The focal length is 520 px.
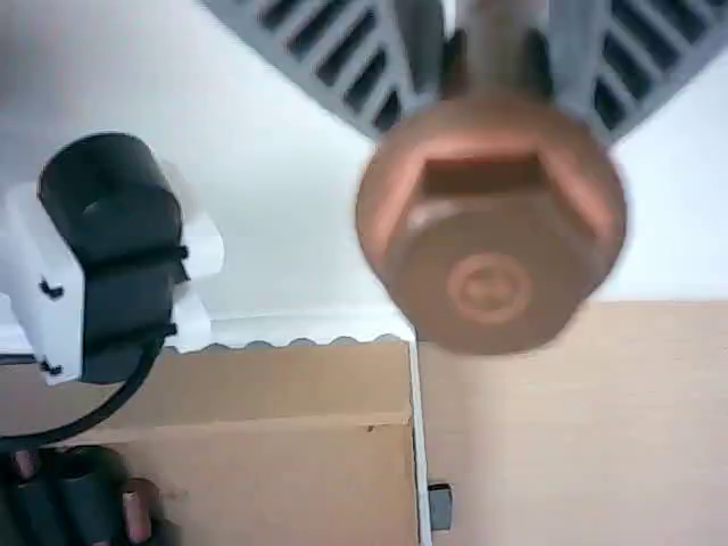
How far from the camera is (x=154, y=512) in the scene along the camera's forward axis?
281 mm

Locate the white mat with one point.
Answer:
(284, 171)

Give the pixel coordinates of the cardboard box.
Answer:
(228, 386)

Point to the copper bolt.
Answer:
(490,223)
